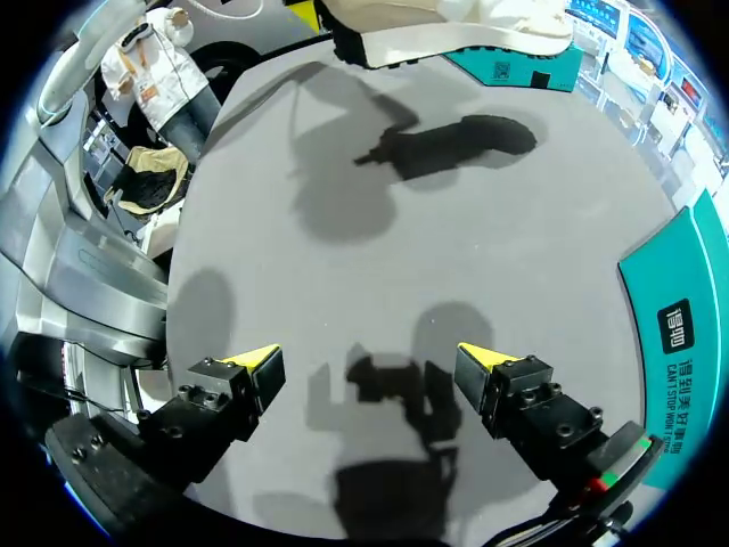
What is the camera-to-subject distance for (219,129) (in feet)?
1.431

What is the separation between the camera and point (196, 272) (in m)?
0.275

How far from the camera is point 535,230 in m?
0.223

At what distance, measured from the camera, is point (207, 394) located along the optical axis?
5.7cm

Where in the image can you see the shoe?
[444, 23]

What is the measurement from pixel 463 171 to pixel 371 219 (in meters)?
0.130

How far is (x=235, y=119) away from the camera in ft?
1.433

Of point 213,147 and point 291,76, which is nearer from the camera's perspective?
point 213,147

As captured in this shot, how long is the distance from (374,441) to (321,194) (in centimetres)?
27.5

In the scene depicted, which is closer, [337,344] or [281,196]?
[337,344]

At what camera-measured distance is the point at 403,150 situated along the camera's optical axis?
0.294 m

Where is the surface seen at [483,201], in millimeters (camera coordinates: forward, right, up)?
(247, 129, 69)

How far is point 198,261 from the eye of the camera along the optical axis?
11.10 inches

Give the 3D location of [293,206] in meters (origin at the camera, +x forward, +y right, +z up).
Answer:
(0.285, -0.095, 0.069)

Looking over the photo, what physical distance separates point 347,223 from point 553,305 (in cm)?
23.7

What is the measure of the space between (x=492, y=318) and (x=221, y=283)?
1.003 ft

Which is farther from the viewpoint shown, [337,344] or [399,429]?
[337,344]

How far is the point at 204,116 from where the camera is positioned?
0.769 metres
